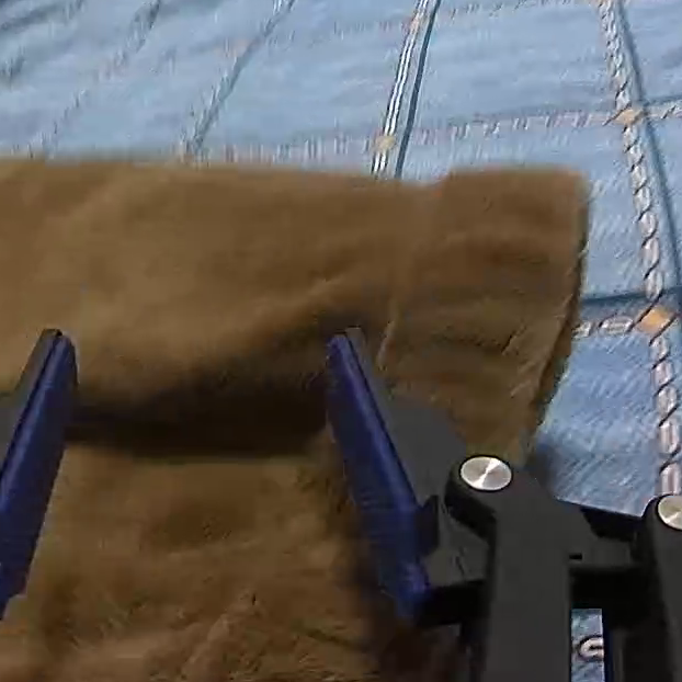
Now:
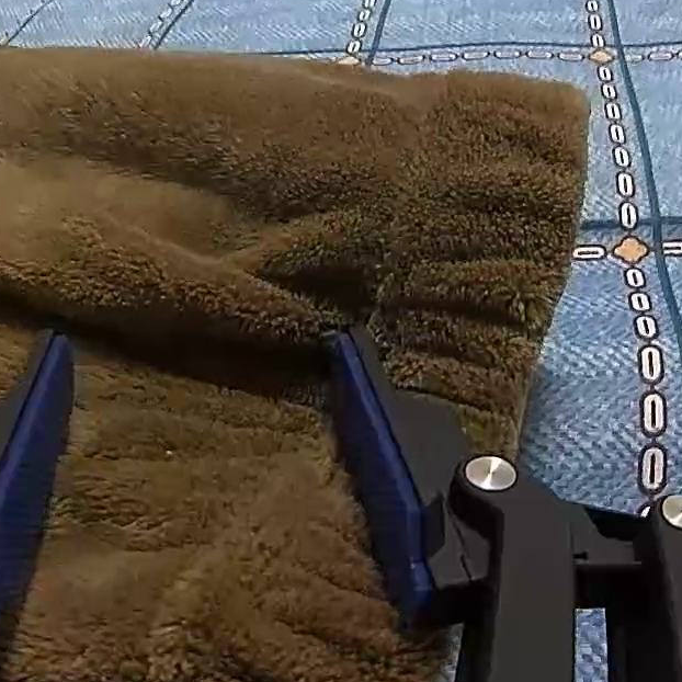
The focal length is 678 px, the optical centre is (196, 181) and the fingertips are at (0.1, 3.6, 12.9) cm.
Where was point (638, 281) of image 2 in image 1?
[662, 350]
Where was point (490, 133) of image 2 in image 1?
[492, 225]
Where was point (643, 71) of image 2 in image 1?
[666, 129]
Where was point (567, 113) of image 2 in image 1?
[567, 202]
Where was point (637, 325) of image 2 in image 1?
[659, 397]
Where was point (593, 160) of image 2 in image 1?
[617, 234]
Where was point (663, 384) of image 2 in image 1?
[681, 454]
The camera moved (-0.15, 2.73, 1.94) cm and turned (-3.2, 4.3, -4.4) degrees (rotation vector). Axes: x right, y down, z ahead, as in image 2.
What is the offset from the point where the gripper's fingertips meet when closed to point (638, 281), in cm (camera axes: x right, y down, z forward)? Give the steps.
Match in image 1: (662, 350)
Lens distortion: too large to triangulate
Depth: about 18.7 cm
Right of the camera: about 14.6 cm
Down from the camera: about 3.3 cm
Offset = (right, down, depth) - fingertips = (14.6, 3.3, 18.7) - (0.1, 3.6, 12.9) = (14.5, -0.3, 5.8) cm
Between the fingers? no
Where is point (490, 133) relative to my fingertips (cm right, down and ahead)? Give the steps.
Match in image 1: (492, 225)
Lens distortion: too large to triangulate
Depth: about 13.6 cm
Right of the camera: about 6.3 cm
Down from the camera: about -1.0 cm
Offset = (right, down, depth) - fingertips = (6.3, -1.0, 13.6) - (0.1, 3.6, 12.9) = (6.2, -4.6, 0.7) cm
Between the fingers? no
